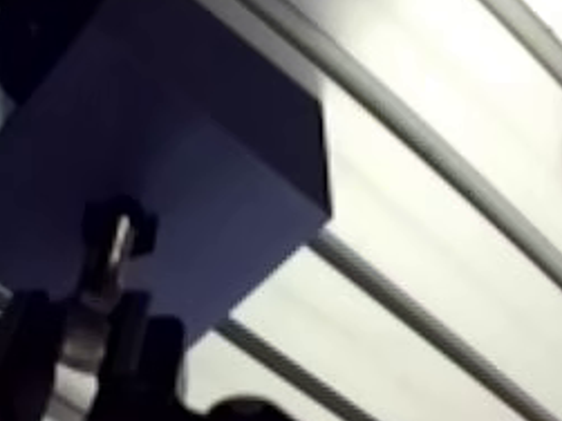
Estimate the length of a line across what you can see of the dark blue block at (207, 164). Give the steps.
True span ≈ 7.8 cm
Edge pixels: (20, 108), (329, 201)
Apparent span = sqrt((329 - 20)^2 + (201 - 108)^2) = 323 px
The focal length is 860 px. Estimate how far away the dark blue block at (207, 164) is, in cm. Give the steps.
Depth = focal length * true span / apparent span = 860 * 7.8 / 323 = 20.8 cm
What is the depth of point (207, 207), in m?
0.207
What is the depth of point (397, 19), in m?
0.251
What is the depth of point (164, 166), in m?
0.202
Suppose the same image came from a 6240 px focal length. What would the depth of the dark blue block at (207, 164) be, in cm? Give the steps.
Depth = focal length * true span / apparent span = 6240 * 7.8 / 323 = 150.7 cm
